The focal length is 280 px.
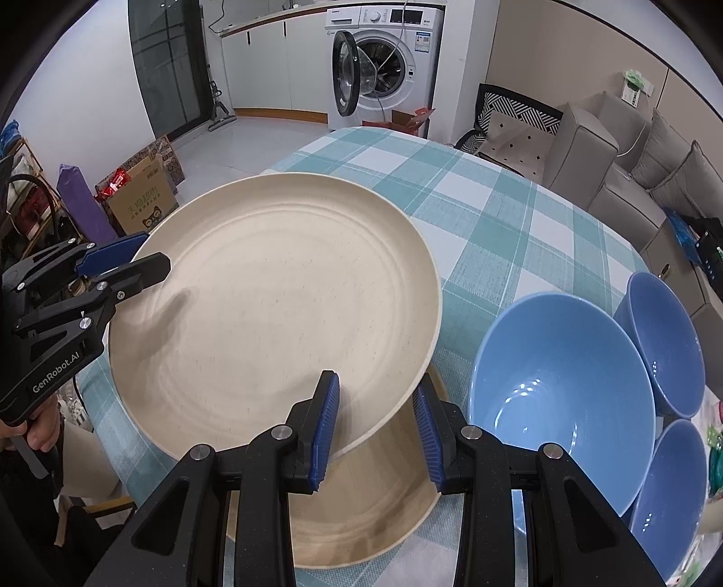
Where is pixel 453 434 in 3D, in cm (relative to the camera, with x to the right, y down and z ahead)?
(2.5, 3.8, 7.7)

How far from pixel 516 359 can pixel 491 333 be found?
0.198 feet

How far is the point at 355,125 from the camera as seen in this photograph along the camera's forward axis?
4.260 ft

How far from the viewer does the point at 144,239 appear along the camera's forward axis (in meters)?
0.138

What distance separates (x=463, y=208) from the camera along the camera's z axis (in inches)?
13.67

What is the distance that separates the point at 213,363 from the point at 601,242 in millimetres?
537

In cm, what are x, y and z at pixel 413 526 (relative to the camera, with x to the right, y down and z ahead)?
(2.4, 12.6, 12.7)

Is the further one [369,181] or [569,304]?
[369,181]

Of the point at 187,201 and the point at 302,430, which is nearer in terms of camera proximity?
the point at 302,430

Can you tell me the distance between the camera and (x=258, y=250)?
6.74 inches

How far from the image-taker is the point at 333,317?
6.06 inches

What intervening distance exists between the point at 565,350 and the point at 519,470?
16.6 centimetres

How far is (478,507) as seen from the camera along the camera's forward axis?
1.89 inches

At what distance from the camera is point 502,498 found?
49 millimetres

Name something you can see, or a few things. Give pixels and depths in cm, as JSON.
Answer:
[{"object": "big cream plate", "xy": [271, 307], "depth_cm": 15.4}]

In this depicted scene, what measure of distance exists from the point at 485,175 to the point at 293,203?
367 millimetres

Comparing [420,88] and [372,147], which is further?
[420,88]

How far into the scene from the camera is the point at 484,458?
6.5 centimetres
